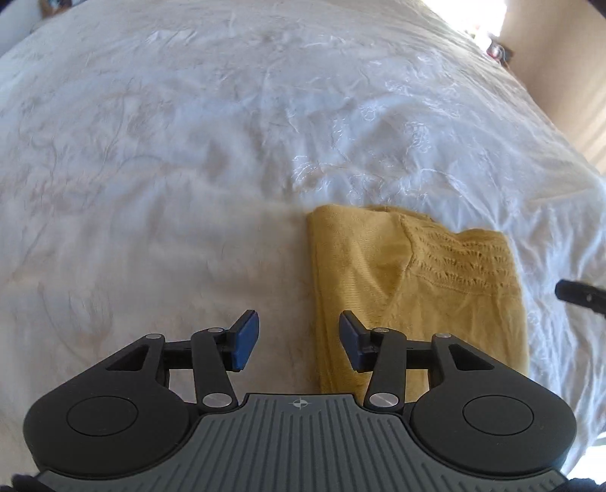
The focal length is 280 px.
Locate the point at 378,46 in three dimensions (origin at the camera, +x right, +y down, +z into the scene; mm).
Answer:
(170, -456, 475)

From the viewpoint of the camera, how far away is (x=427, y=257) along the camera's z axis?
213 mm

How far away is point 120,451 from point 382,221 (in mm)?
223

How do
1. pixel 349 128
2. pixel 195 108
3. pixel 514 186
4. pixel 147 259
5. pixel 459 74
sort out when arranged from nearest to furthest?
pixel 147 259 → pixel 195 108 → pixel 349 128 → pixel 514 186 → pixel 459 74

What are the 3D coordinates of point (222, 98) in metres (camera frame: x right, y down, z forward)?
(-0.087, -0.175, 0.272)

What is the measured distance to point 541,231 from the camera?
31.4 centimetres

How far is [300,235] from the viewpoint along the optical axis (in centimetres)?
22.1

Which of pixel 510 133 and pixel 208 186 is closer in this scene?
pixel 208 186

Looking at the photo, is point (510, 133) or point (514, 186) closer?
point (514, 186)

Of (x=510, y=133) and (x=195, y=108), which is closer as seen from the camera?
(x=195, y=108)

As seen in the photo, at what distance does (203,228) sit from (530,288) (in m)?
0.375

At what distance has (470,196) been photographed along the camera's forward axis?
0.302 metres

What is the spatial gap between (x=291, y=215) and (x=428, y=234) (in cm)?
12.0

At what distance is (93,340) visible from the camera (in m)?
0.147

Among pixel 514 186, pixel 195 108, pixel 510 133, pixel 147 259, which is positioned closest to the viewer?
pixel 147 259

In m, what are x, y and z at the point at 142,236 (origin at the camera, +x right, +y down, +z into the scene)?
(-0.119, -0.013, 0.189)

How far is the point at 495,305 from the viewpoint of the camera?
201 millimetres

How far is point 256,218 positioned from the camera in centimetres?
22.0

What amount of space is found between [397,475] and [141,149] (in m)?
0.285

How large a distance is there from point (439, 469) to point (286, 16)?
730mm

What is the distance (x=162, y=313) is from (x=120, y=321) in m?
0.032

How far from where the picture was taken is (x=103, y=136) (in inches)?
8.45

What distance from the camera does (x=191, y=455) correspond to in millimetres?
42
